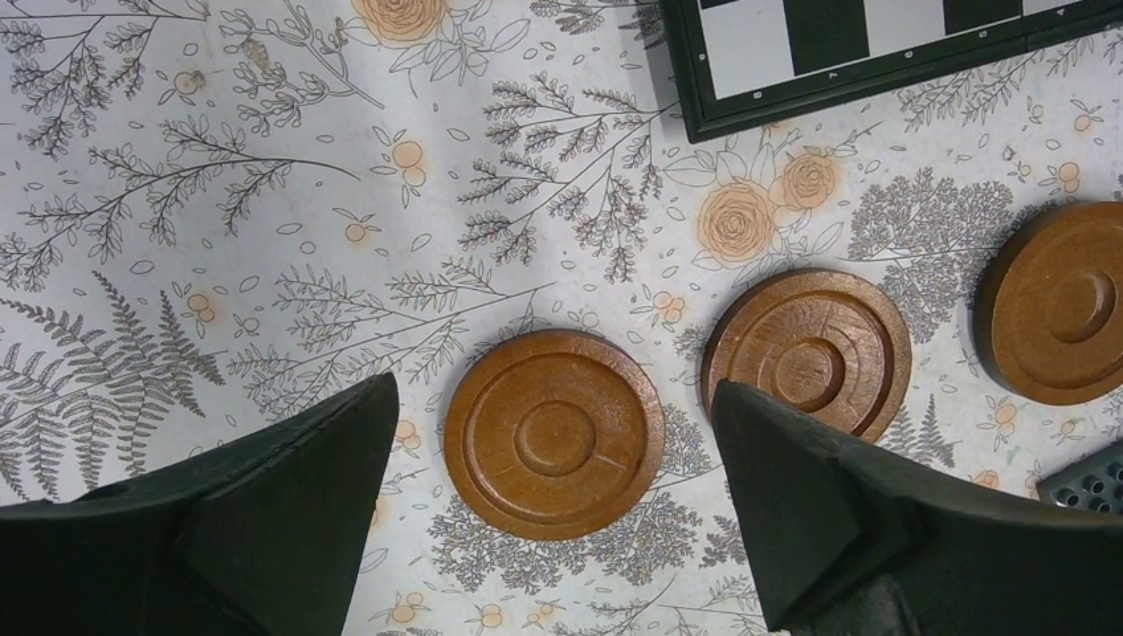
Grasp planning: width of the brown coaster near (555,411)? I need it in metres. 0.108 metres
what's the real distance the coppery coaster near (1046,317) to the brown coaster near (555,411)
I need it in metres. 0.265 metres
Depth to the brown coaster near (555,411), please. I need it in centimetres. 28.1 centimetres
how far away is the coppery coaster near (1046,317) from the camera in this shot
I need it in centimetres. 29.8 centimetres
